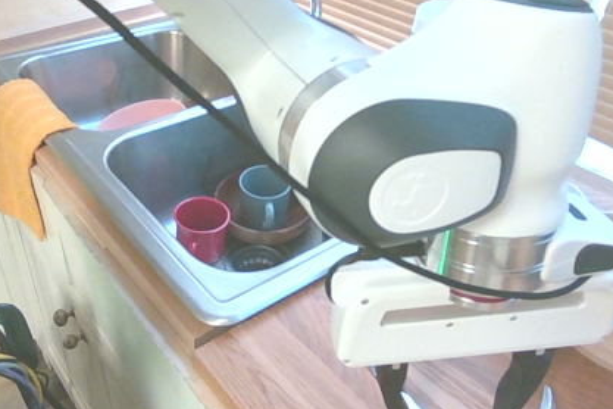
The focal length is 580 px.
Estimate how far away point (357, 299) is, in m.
0.386
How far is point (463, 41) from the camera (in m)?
0.288
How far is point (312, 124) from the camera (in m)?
0.299
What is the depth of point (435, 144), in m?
0.272
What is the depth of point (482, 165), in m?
0.284
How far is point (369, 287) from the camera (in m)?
0.382
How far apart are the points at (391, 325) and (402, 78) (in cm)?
18.7
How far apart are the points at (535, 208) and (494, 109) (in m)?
0.077
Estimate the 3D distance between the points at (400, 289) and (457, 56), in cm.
16.2
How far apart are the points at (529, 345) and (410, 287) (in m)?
0.108
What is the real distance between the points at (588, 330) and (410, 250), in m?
0.146
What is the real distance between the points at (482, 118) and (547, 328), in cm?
20.5
